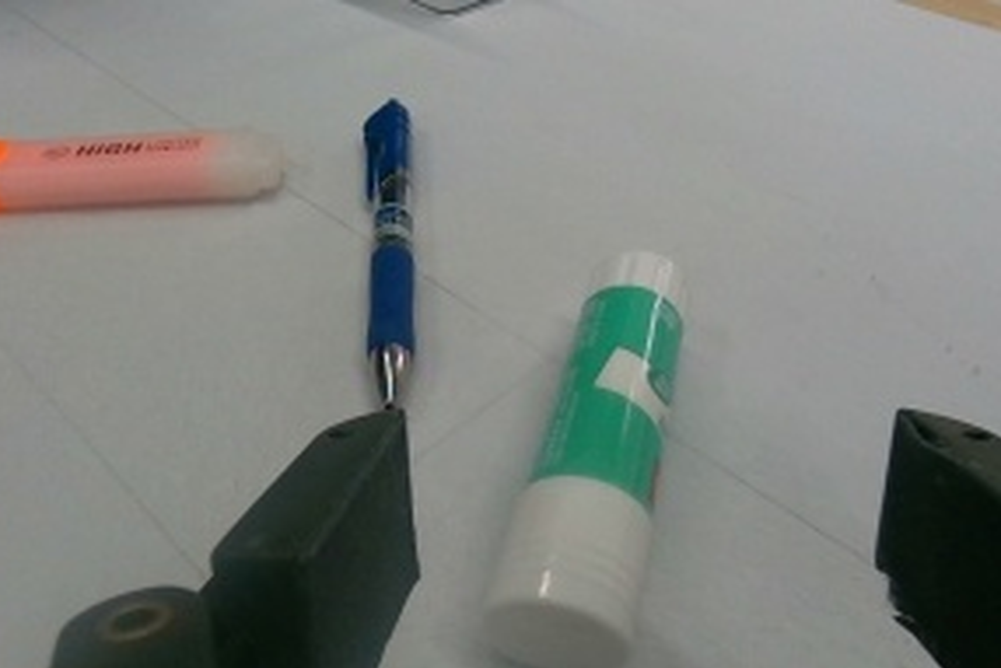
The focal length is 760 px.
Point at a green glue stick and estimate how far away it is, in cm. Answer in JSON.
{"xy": [568, 578], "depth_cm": 12.2}
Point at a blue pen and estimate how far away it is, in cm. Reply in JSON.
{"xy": [386, 127], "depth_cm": 24.9}
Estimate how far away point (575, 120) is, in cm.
27.4
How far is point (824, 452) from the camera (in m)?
0.17
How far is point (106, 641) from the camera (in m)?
0.06
